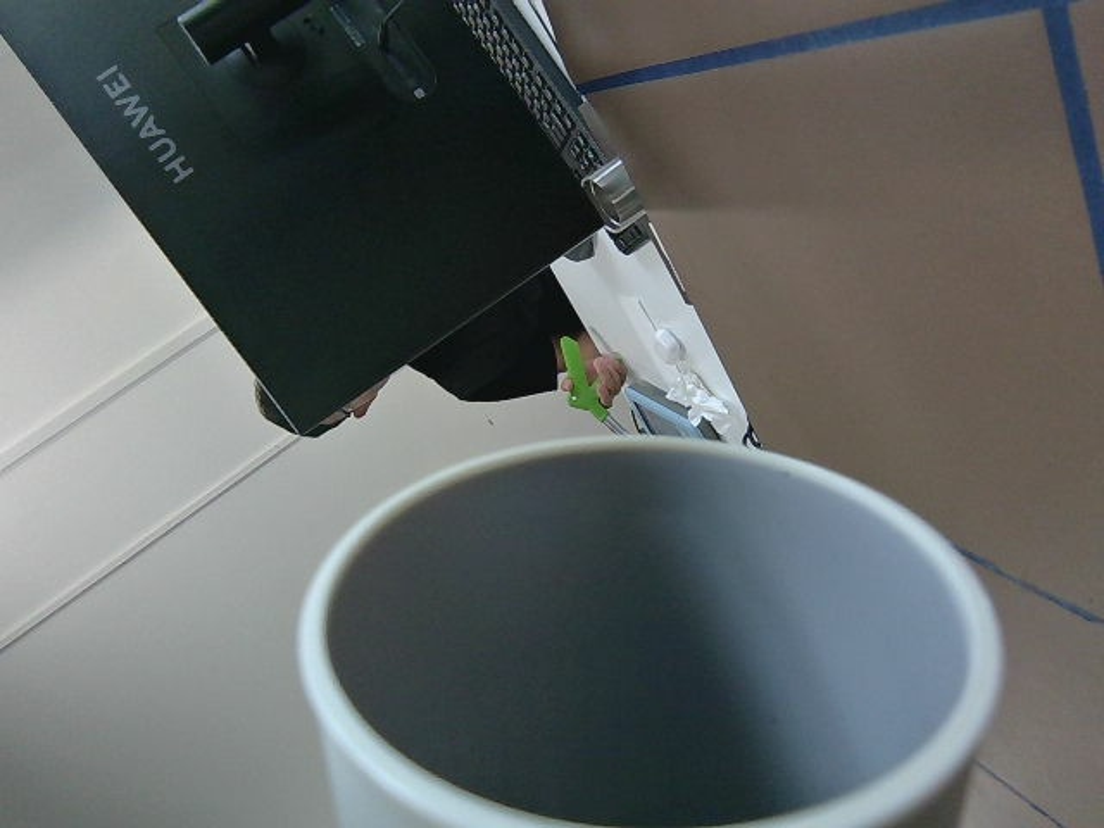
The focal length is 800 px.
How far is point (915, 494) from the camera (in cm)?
61.7
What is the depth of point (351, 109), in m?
0.662
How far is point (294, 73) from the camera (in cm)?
65.4
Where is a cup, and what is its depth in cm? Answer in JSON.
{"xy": [608, 630], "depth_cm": 15.5}
